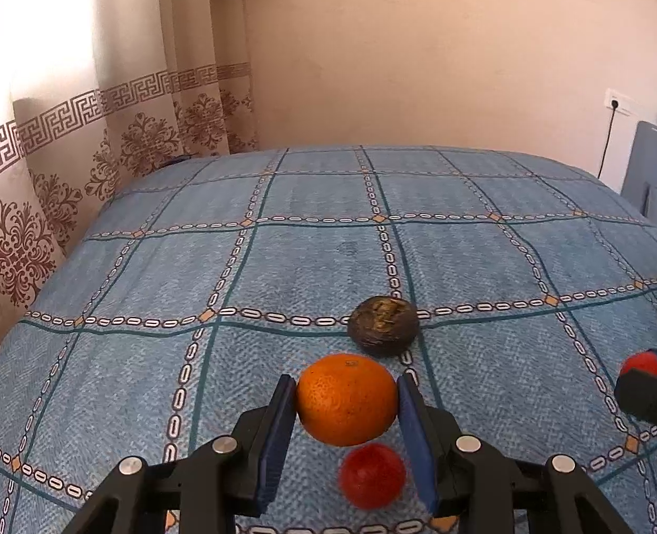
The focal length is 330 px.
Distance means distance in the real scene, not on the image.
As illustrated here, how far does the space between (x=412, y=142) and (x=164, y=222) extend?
1.03 m

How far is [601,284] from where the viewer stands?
214 millimetres

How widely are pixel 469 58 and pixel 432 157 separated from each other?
804 millimetres

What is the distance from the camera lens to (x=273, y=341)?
0.621ft

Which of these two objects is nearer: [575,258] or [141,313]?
[141,313]

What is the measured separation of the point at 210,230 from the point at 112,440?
213 mm

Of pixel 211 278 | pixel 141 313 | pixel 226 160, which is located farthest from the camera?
pixel 226 160

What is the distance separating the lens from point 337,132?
112.0cm

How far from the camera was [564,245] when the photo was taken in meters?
0.26

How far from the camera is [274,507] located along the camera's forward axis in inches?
4.38

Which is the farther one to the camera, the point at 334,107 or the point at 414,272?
the point at 334,107

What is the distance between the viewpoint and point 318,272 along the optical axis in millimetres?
244

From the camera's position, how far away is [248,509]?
60 mm

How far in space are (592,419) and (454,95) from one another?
46.20 inches

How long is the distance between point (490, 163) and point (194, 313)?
467 mm

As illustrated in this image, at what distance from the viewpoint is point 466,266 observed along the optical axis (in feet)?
0.81

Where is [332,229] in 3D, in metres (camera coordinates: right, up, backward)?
(0.004, 0.034, -0.294)

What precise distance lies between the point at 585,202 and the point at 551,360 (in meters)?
0.30

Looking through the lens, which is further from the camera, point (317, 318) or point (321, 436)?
point (317, 318)

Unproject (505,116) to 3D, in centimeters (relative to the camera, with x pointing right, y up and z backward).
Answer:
(66.4, 59.9, -101.7)

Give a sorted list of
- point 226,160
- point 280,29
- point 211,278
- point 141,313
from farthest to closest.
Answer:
point 280,29, point 226,160, point 211,278, point 141,313

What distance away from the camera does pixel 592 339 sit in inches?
6.77

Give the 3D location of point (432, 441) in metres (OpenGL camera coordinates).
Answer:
(0.028, -0.047, -0.075)
